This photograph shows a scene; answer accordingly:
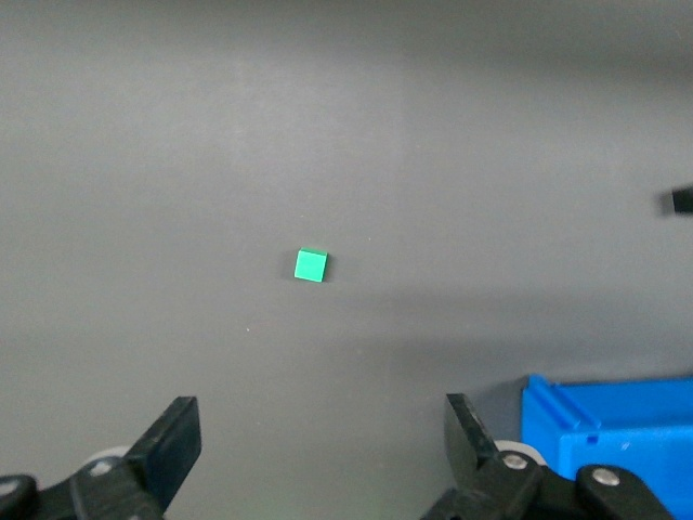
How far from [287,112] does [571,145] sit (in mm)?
377

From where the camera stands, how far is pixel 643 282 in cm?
58.4

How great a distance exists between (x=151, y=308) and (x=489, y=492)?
0.584 metres

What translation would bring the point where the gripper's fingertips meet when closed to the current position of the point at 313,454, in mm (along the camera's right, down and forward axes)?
(-44, 221, 460)

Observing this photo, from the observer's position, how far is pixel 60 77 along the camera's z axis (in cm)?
53.6

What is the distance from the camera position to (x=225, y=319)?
0.590 metres

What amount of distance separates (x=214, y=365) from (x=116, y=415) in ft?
0.555

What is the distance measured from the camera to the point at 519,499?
9.1cm

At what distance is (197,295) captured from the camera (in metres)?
0.584

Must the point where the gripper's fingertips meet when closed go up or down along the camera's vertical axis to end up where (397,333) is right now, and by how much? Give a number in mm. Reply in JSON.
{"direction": "down", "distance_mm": 34}

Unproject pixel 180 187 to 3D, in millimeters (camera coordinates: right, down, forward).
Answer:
(-227, -103, 560)

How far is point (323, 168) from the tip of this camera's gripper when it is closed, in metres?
0.437

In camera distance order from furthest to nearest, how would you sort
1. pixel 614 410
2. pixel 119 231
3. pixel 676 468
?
pixel 676 468 → pixel 119 231 → pixel 614 410

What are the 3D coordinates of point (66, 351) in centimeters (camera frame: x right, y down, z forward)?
(-40.6, 12.5, 59.7)

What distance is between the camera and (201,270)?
57.8 centimetres

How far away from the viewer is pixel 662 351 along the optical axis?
1.971 feet

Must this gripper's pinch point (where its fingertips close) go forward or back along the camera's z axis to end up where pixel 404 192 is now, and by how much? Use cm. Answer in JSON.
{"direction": "forward", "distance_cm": 39.8}

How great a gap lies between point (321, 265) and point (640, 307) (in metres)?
0.455

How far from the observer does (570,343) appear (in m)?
0.598

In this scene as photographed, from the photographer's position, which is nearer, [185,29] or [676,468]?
[185,29]

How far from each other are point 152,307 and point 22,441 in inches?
11.55

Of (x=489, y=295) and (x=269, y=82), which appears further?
(x=489, y=295)

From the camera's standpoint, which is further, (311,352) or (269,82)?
(311,352)

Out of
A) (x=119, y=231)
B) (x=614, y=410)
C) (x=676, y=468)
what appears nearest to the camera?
(x=614, y=410)

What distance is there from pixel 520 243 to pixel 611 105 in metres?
0.212

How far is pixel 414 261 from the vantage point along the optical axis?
1.895 feet

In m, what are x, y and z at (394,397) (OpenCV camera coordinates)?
(0.065, 0.192, 0.610)
